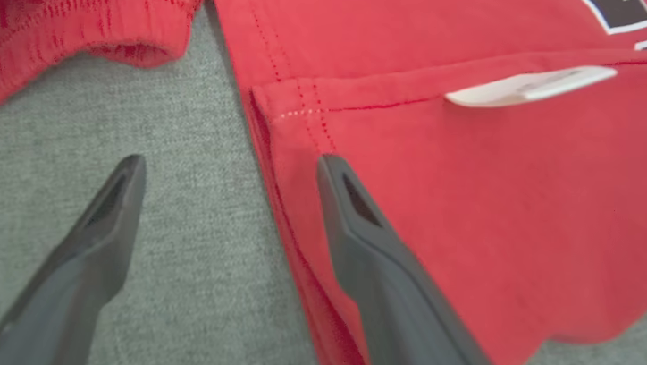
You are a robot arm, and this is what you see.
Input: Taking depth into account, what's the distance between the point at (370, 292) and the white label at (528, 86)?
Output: 3.8 inches
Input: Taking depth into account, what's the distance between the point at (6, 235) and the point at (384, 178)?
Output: 3.7 inches
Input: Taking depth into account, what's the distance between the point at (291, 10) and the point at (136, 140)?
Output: 2.5 inches
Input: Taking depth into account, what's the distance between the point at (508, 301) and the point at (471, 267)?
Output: 0.5 inches
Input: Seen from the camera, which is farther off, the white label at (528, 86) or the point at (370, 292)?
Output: the white label at (528, 86)
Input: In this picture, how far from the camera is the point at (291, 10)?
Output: 5.2 inches
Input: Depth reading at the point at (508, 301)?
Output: 4.9 inches
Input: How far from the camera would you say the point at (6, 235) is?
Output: 3.6 inches
